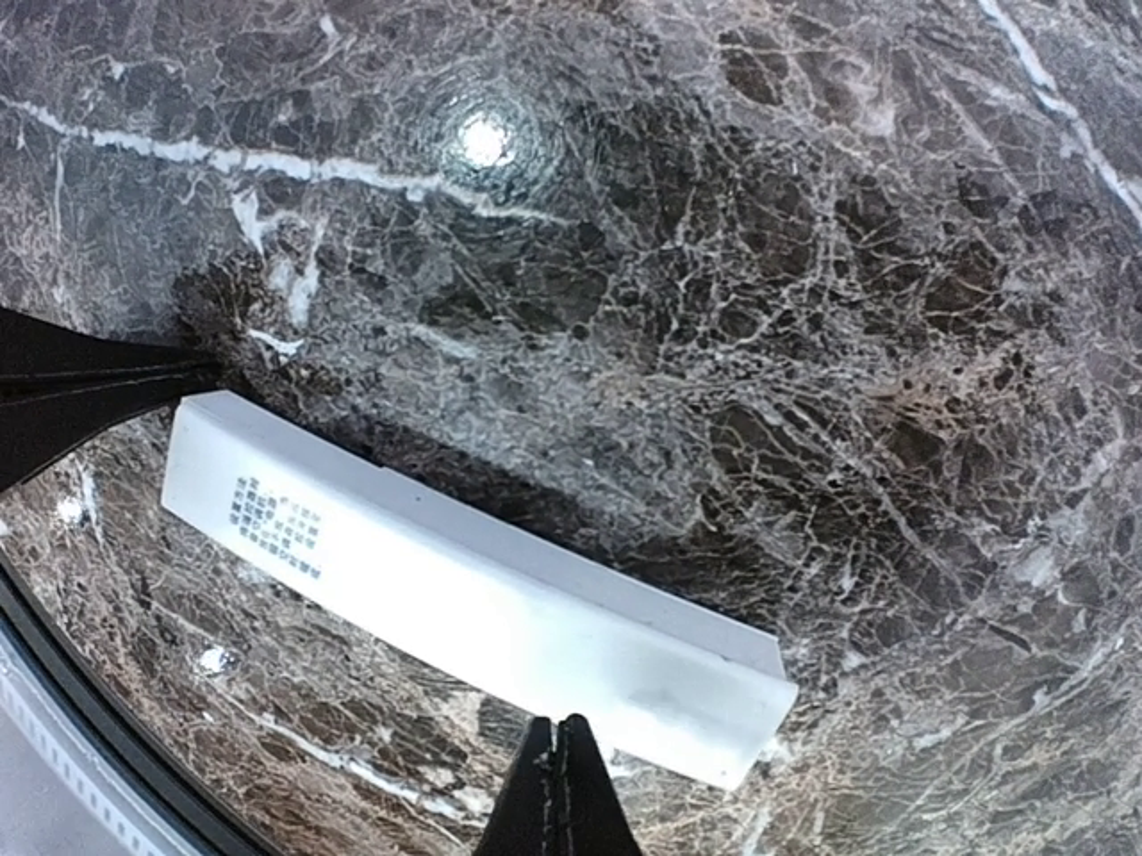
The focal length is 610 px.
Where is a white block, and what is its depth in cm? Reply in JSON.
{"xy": [680, 685], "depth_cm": 10.9}
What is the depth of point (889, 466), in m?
0.118
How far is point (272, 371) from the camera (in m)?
0.148
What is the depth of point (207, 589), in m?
0.167
